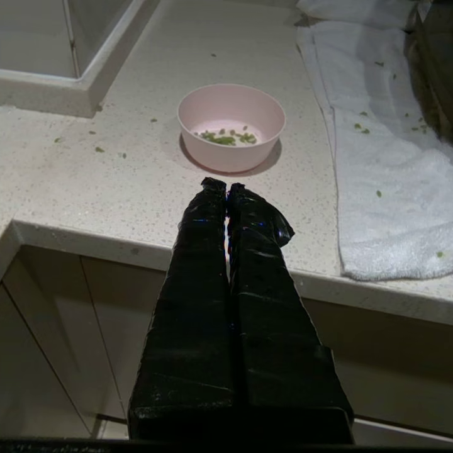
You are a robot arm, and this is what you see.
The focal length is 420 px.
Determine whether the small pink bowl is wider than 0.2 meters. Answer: No
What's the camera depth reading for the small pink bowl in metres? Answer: Approx. 0.497 meters
